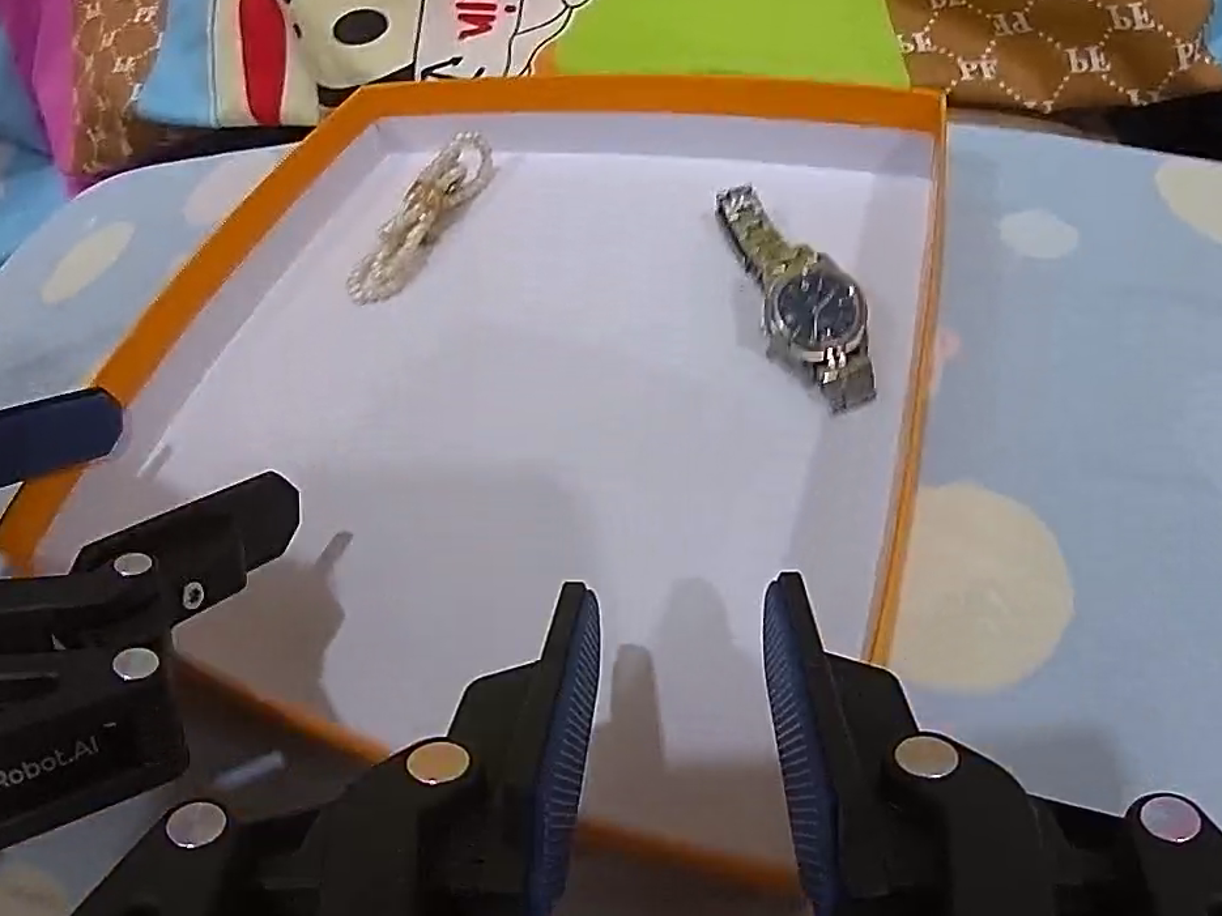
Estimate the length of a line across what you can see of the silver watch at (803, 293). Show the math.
Actual span ≈ 2.3 cm
Endpoints: (763, 308), (851, 276)
Span in the image = √((851 − 763)² + (308 − 276)²) = 94 px
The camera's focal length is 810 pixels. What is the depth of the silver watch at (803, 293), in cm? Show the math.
Distance from the camera = focal length × actual span ÷ span in the image = 810 × 2.3 ÷ 94 = 19.8 cm
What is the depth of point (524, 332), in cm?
21.3
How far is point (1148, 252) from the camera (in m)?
0.21
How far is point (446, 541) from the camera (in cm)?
17.3
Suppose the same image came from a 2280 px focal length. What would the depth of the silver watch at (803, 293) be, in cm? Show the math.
Distance from the camera = focal length × actual span ÷ span in the image = 2280 × 2.3 ÷ 94 = 55.8 cm
